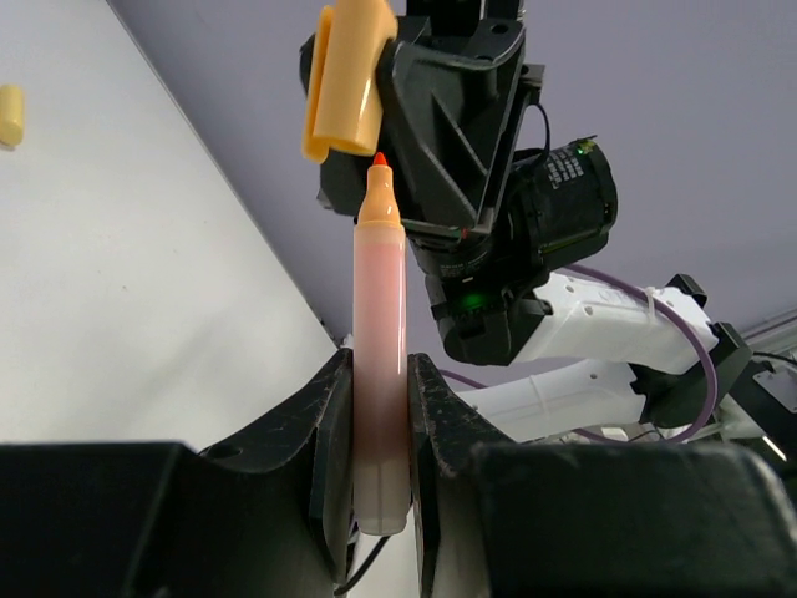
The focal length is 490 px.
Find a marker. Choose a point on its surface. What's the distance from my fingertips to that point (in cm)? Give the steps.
Where the fingertips would meet: pixel (382, 359), depth: about 14.9 cm
Marker: pixel (380, 361), depth: about 12.4 cm
Ahead = object depth - fingertip depth = 12.4 - 14.9 = -2.5 cm
Right of the fingertips: about 0.0 cm
Down from the fingertips: about -0.2 cm
Total distance = sqrt(ahead^2 + right^2 + down^2) = sqrt((-2.5)^2 + 0.0^2 + (-0.2)^2) = 2.5 cm
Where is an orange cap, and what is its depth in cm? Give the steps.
Location: (349, 77)
Opposite edges: (310, 76), (374, 84)
Apparent span = sqrt((374 - 310)^2 + (84 - 76)^2) = 64 px
True span: about 1.8 cm
Distance = focal length * true span / apparent span = 490 * 1.8 / 64 = 13.8 cm
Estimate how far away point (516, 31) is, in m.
0.21
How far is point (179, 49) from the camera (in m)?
0.65
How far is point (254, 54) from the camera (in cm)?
64.4
